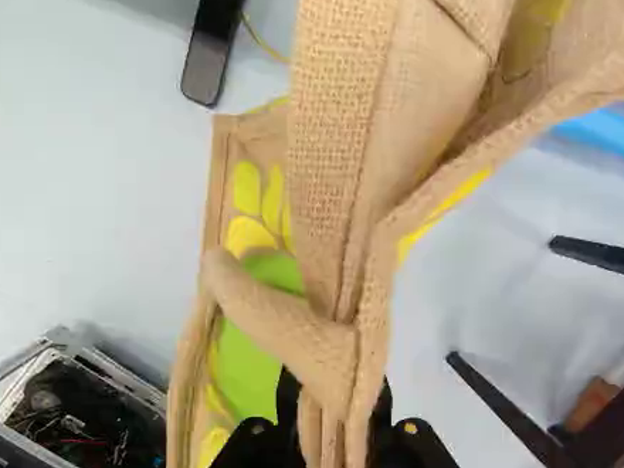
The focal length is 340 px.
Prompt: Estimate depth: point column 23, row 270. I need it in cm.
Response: Approx. 73.3cm.

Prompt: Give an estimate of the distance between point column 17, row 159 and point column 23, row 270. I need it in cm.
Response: Approx. 22.1cm.

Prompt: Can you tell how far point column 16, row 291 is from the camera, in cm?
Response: Approx. 73.6cm.

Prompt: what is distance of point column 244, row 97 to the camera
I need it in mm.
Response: Approx. 733mm.

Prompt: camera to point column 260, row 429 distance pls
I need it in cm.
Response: Approx. 11.7cm.

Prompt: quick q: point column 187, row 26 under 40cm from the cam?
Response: No.

